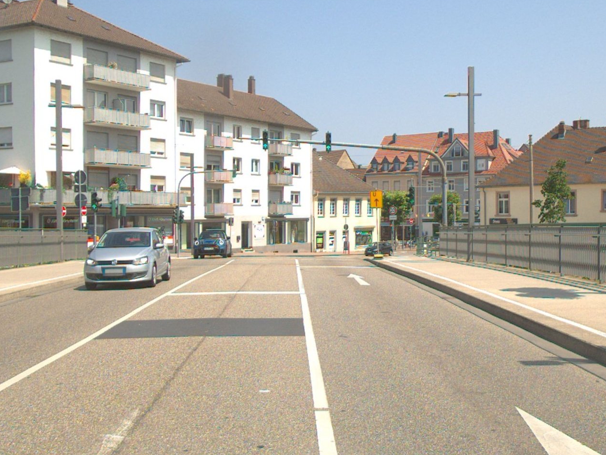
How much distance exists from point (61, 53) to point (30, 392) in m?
51.3

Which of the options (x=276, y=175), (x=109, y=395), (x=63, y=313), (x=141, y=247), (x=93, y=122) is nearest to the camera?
(x=109, y=395)

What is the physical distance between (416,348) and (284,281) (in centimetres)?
1109

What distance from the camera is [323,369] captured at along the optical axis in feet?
26.6

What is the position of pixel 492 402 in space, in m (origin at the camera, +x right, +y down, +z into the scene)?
(1.63, 1.44, 6.61)

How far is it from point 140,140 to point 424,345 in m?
53.4

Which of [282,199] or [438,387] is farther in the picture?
[282,199]

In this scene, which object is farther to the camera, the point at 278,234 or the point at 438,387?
the point at 278,234

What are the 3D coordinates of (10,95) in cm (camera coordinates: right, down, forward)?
(-1983, -856, 5392)

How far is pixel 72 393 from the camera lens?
7.13m

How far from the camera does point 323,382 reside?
7262 millimetres

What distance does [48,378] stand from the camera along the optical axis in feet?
25.9

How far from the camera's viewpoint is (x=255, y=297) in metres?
16.0

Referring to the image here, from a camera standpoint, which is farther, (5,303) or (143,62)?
(143,62)

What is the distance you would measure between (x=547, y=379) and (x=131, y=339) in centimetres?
546

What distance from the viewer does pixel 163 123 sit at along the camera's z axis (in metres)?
62.7

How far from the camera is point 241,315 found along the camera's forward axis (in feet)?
42.0

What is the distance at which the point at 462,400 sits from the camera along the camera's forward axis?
6664mm

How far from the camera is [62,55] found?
54.8 m

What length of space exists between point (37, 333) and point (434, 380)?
642 cm

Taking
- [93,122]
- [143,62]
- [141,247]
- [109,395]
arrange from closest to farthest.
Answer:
1. [109,395]
2. [141,247]
3. [93,122]
4. [143,62]

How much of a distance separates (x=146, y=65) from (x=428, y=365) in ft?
184

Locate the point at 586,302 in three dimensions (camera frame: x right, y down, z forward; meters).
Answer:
(4.83, 1.23, 12.97)
